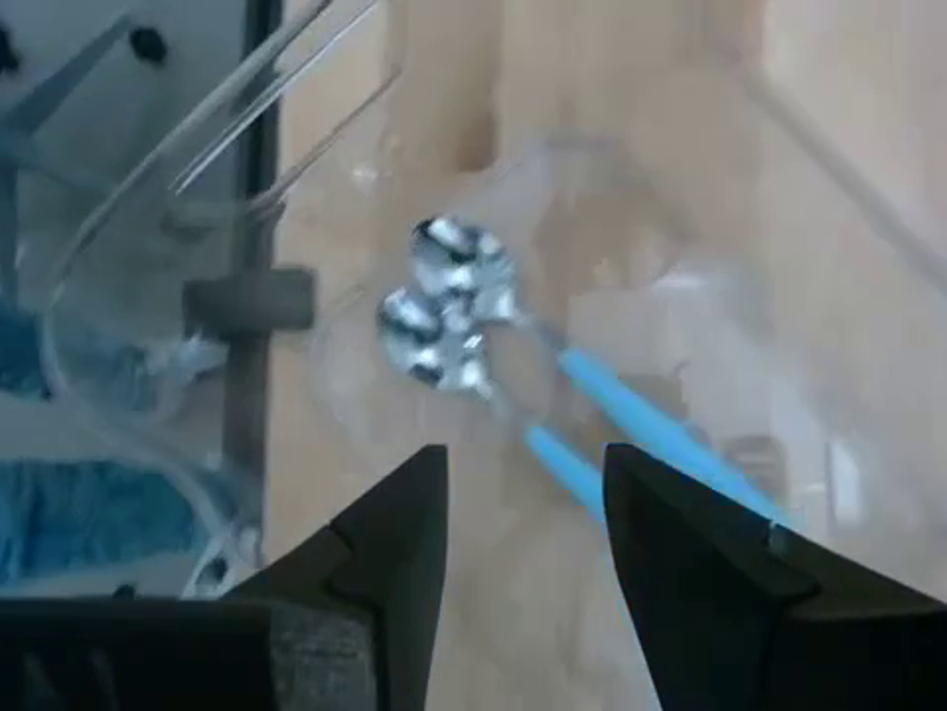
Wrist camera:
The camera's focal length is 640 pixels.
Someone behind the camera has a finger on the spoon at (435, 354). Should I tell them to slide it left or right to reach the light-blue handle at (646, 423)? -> Right.
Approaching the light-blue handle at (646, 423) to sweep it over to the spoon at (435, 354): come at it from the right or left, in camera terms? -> Right.
